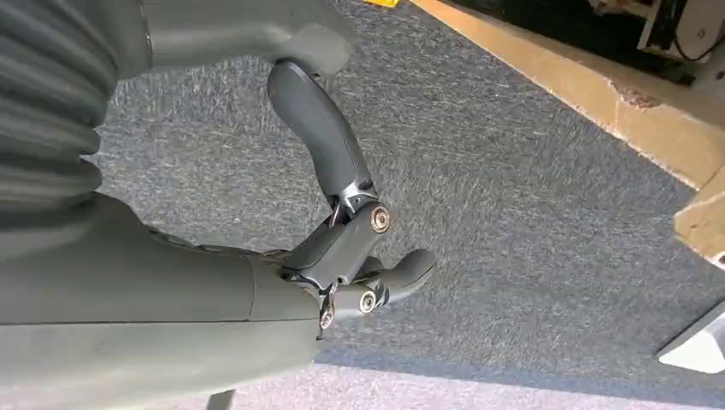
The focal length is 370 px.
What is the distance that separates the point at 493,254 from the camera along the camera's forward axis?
3.356 ft

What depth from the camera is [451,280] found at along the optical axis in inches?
42.17

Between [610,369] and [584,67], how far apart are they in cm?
158.4

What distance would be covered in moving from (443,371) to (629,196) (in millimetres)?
828

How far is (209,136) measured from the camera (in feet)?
2.658

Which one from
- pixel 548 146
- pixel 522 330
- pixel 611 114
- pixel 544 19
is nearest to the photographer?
pixel 611 114

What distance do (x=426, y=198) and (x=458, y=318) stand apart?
46.8 cm

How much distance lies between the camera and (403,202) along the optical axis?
0.919m

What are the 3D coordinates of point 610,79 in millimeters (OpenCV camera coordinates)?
(94, -49, 139)

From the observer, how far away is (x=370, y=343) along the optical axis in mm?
1223

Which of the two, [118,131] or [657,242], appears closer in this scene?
[118,131]

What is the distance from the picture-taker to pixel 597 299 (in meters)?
1.132

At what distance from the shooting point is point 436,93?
0.771 metres

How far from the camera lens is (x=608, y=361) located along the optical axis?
1.318 meters

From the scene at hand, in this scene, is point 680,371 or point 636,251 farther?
point 680,371

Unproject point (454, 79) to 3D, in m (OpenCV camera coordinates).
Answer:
(0.187, -0.262, 0.756)

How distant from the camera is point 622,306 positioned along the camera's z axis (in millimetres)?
1155

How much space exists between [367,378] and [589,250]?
33.49 inches

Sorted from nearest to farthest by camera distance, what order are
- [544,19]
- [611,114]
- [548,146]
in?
[611,114] < [544,19] < [548,146]

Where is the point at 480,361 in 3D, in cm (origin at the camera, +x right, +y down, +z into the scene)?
(41.0, 54.1, 129.2)

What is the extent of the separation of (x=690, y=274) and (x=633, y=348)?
0.350 m

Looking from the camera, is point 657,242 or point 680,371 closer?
point 657,242

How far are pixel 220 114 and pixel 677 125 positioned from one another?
0.802m
